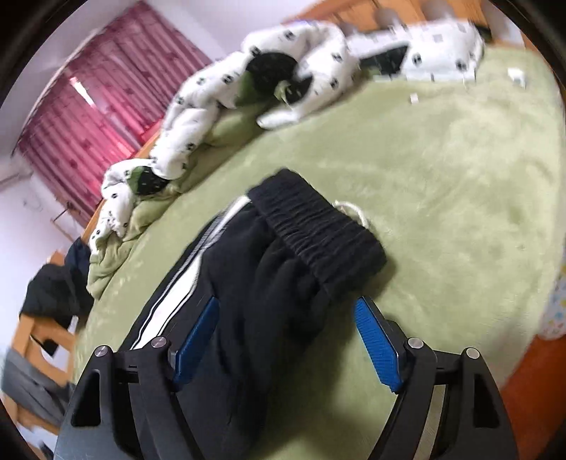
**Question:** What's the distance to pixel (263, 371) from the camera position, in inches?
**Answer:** 4.4 in.

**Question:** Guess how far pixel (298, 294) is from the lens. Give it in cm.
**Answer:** 12.9 cm.

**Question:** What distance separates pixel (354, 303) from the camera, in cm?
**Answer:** 14.8 cm.

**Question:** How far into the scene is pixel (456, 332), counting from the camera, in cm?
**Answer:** 9.4 cm.

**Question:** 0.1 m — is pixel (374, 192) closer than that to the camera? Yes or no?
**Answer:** No.

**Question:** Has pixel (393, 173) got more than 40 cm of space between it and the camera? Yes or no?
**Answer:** No.

